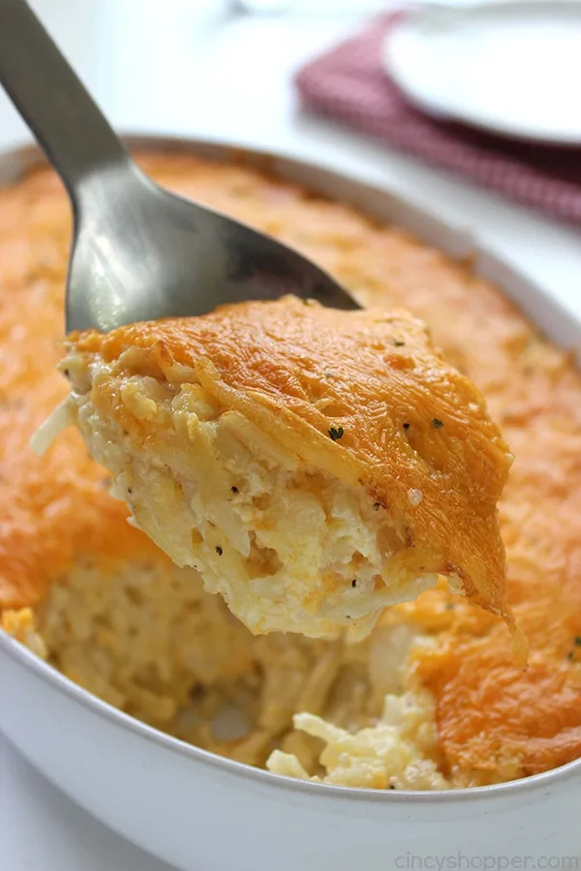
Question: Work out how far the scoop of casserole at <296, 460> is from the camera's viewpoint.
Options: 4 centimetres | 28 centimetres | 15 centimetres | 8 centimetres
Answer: 28 centimetres

